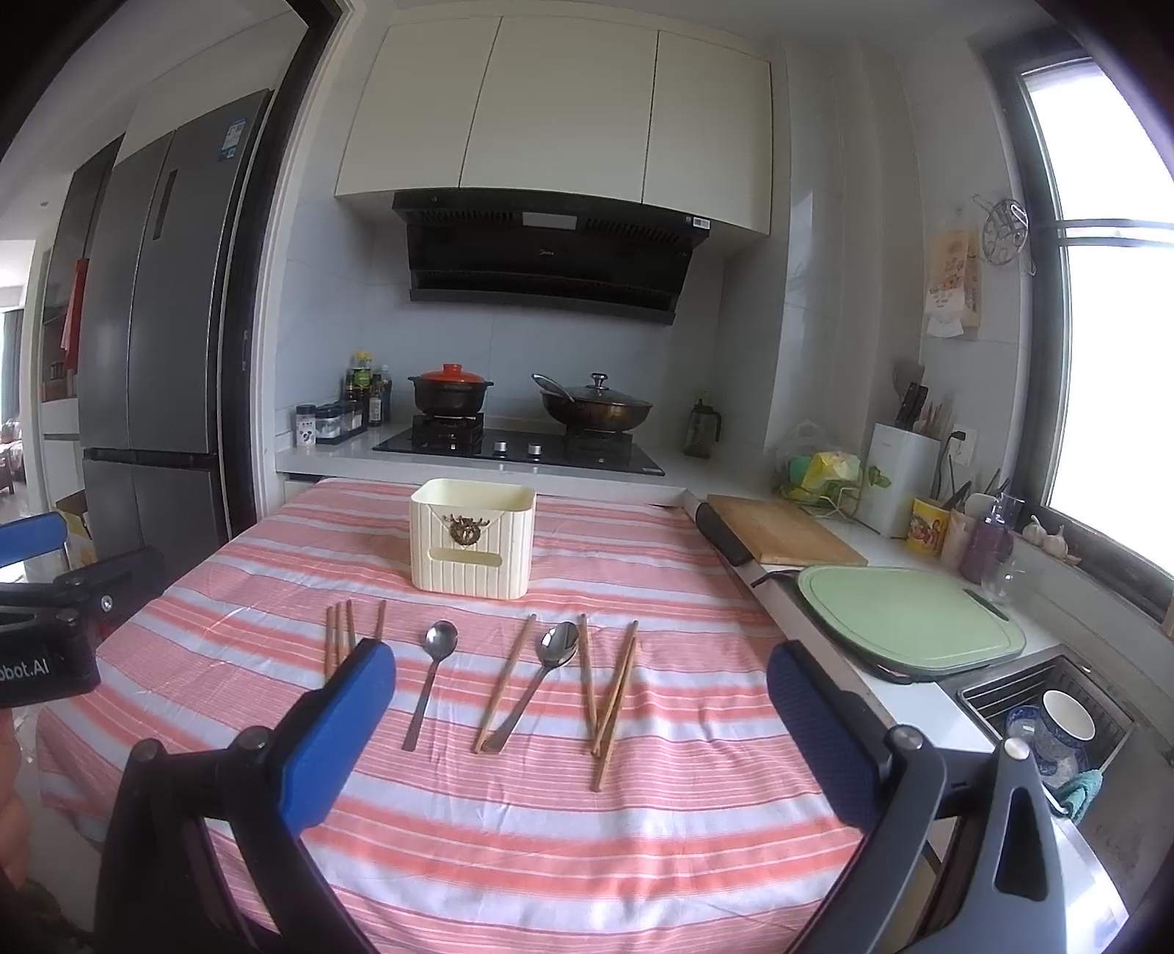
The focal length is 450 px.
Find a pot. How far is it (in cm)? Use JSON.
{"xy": [585, 409], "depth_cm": 116.5}
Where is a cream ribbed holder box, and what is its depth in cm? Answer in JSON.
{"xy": [470, 531], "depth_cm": 55.5}
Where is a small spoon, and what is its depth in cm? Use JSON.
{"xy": [442, 634], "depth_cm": 46.7}
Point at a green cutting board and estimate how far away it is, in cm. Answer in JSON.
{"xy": [915, 621], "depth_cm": 46.8}
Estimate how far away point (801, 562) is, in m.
0.635
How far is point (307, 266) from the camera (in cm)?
91.7
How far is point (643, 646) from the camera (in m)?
0.522
